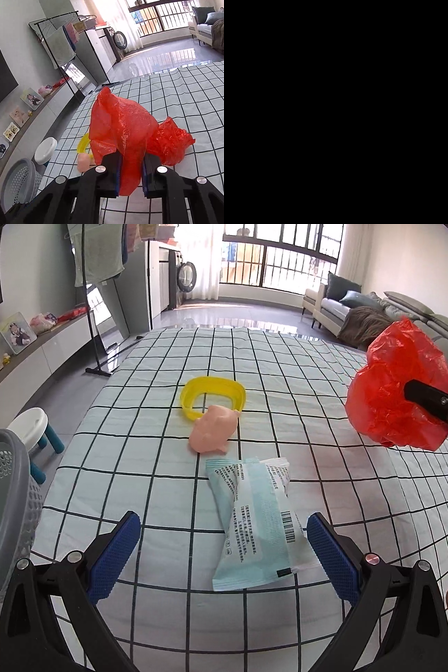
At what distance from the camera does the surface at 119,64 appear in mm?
2540 millimetres

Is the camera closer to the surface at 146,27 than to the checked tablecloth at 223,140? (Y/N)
N

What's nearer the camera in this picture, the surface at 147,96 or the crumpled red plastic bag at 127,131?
The crumpled red plastic bag at 127,131

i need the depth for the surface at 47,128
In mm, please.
1135 millimetres

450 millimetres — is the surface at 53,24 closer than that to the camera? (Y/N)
N

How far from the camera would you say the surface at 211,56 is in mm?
1258 millimetres

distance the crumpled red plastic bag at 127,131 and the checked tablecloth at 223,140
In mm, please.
197 millimetres

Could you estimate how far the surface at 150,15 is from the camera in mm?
2542 millimetres

